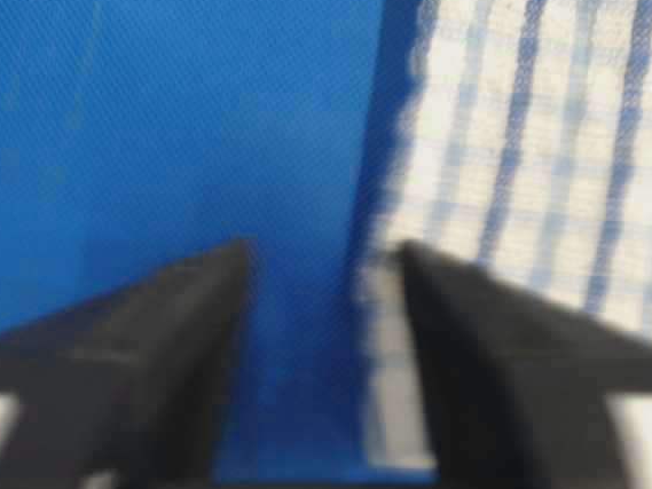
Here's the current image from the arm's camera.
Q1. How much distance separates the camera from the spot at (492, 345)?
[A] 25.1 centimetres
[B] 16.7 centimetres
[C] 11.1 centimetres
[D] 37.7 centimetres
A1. C

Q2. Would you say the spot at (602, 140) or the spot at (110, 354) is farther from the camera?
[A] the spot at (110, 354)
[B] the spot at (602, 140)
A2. B

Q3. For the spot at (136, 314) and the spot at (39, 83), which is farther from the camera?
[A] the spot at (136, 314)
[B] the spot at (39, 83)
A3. B

